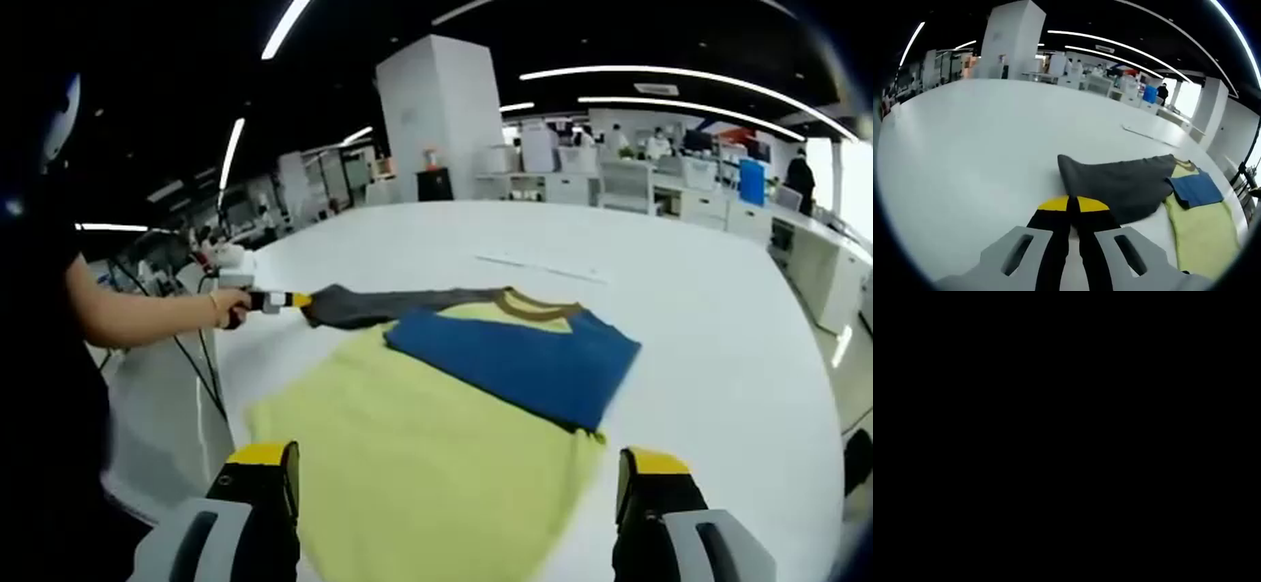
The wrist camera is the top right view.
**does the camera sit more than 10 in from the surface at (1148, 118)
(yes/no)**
yes

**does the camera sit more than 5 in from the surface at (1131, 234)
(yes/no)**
no

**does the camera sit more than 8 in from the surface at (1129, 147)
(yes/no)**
yes

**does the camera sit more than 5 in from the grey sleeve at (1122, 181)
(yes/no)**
yes

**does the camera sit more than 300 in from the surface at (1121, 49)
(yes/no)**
no

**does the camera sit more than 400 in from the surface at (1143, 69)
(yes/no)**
no

